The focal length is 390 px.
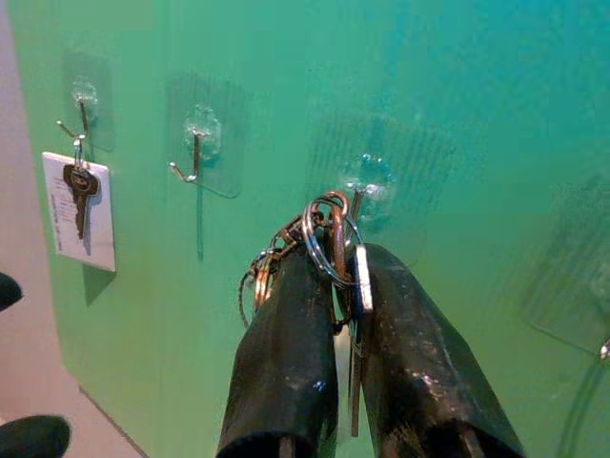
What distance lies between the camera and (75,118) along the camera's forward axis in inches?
9.53

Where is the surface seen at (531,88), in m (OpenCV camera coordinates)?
(0.063, -0.038, 0.107)

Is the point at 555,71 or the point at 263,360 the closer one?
the point at 263,360

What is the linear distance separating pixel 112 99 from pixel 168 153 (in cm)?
5.0

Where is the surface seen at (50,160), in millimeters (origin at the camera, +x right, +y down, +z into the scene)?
(-161, -39, 242)

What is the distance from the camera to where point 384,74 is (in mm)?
129

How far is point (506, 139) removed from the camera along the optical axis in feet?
0.373

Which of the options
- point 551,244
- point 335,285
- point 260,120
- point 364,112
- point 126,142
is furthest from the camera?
point 126,142

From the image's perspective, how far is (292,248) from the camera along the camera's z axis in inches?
3.72

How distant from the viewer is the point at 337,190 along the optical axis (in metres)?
0.150

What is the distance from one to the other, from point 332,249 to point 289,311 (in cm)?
2.3

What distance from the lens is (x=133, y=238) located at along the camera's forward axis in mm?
241

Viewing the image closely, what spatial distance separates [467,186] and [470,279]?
0.032 m

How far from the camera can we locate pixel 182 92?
183 mm

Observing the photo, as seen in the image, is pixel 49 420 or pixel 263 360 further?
pixel 49 420

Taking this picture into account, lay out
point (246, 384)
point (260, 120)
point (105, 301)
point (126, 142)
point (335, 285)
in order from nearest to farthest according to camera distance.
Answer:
point (246, 384), point (335, 285), point (260, 120), point (126, 142), point (105, 301)

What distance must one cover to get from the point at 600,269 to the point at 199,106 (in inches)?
6.49

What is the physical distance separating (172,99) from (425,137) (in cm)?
12.5

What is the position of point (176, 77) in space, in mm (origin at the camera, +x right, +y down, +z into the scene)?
(-61, -69, 182)

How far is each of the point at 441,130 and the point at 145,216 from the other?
176mm

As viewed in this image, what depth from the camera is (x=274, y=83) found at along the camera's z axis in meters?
0.154

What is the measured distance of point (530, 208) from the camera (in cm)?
11.4

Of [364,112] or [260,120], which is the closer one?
[364,112]
